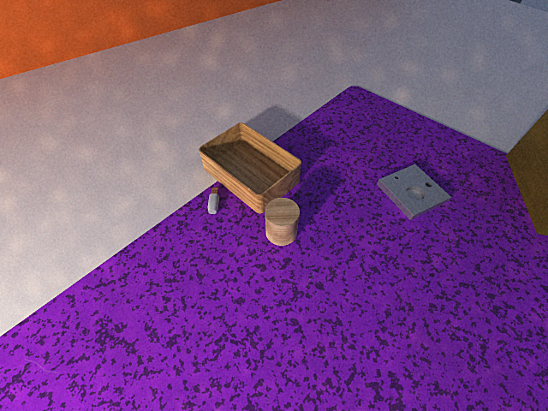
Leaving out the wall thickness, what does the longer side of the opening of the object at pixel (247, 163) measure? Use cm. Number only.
11.6
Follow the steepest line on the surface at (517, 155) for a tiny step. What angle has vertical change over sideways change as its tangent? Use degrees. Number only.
90
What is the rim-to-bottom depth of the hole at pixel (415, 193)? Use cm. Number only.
0.7
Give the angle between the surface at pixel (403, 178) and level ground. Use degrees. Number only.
0
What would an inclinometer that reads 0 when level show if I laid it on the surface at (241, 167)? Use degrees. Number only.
0
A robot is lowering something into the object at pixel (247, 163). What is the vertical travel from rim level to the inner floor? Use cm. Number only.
3.5
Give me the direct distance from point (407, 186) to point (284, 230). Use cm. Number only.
18.6
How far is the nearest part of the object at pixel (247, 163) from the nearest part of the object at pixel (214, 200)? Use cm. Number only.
1.2
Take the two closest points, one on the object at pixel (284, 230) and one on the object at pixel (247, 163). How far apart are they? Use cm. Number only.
1.7
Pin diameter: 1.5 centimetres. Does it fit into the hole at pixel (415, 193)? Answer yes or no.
Yes
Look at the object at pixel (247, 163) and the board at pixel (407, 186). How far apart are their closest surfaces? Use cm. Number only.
10.7
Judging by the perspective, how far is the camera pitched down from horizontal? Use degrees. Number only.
54
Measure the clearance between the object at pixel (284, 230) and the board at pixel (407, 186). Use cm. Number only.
13.4
